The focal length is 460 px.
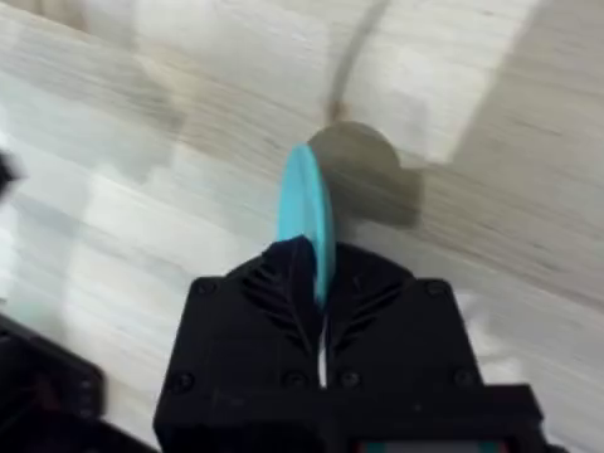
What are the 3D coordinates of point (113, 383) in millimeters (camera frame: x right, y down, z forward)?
(-170, 142, 425)

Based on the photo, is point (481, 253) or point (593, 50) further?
point (481, 253)

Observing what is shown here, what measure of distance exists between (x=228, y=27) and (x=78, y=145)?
0.146 meters

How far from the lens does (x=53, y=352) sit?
42.7 cm

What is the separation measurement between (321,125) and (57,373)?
35.5cm

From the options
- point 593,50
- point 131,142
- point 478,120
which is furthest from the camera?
point 131,142

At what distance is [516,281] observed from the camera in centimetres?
23.7

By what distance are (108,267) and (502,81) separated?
301mm

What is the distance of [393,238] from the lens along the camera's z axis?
0.833 feet

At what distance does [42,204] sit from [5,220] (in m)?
0.054

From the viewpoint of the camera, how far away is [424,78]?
0.690ft

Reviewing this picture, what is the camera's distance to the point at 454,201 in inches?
9.09

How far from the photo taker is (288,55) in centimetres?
23.1

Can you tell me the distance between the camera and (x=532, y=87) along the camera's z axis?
19.5 centimetres

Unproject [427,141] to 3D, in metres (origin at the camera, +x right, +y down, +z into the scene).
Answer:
(0.061, -0.042, 0.223)

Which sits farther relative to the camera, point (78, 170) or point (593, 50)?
point (78, 170)

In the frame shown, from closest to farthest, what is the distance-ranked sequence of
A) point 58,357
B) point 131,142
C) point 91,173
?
point 131,142 → point 91,173 → point 58,357

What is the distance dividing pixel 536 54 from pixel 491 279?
0.374 feet

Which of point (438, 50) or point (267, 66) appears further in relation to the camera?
point (267, 66)

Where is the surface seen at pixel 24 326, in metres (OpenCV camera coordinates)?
(-0.260, 0.094, 0.443)

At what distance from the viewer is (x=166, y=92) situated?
0.886ft

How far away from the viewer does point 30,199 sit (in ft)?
1.181

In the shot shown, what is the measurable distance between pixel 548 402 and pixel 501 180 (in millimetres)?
139
